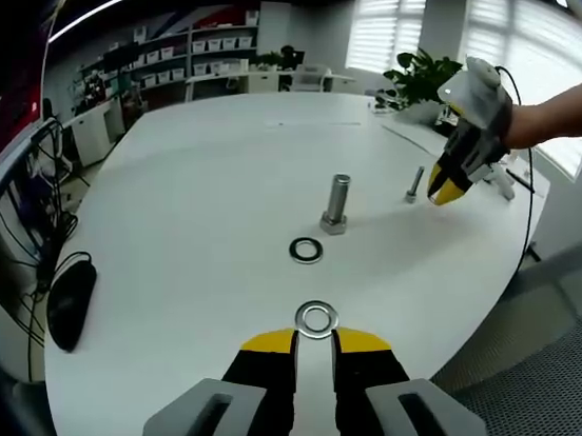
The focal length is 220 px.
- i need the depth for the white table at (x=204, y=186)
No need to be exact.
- 13 inches
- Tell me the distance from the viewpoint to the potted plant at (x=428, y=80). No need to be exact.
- 27 inches
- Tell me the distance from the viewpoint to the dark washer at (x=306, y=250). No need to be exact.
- 9 inches
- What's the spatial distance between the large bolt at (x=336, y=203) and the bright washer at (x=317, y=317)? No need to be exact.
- 5 inches
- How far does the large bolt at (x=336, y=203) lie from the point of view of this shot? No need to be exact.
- 9 inches
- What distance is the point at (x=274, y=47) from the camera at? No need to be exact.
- 161 inches
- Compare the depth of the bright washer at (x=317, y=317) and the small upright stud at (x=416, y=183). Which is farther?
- the small upright stud
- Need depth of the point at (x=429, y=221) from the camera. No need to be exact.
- 11 inches
